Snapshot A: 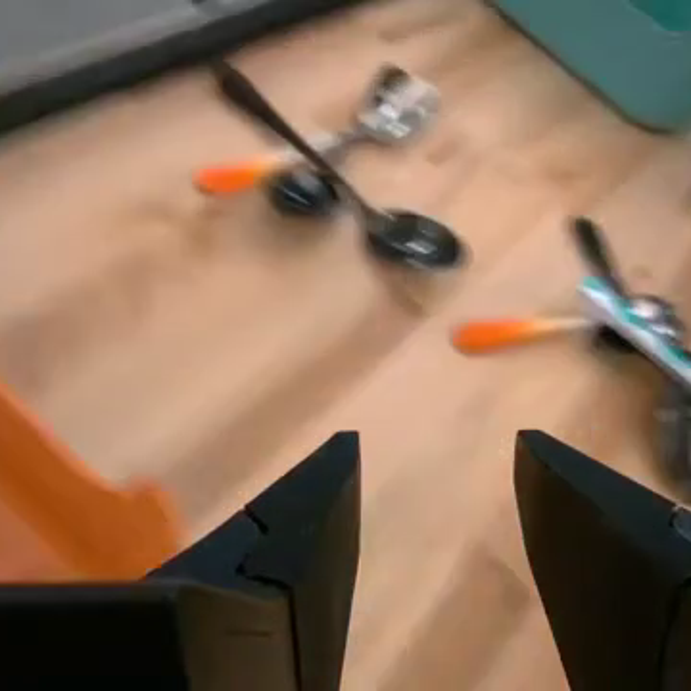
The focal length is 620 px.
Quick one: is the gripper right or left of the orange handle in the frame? left
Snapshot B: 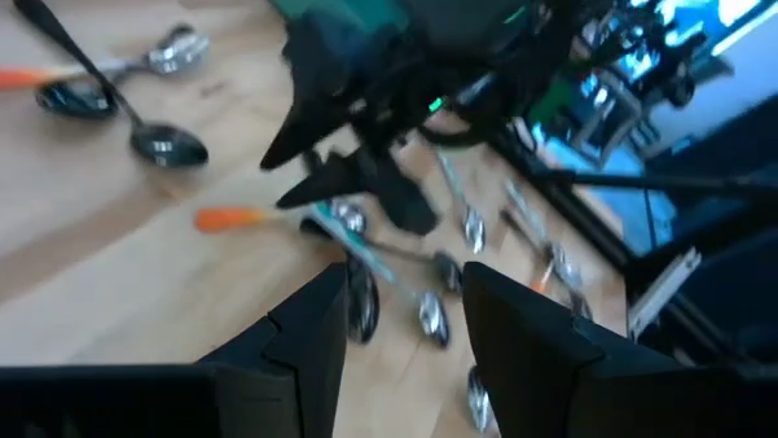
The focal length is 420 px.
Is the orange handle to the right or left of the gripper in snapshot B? left
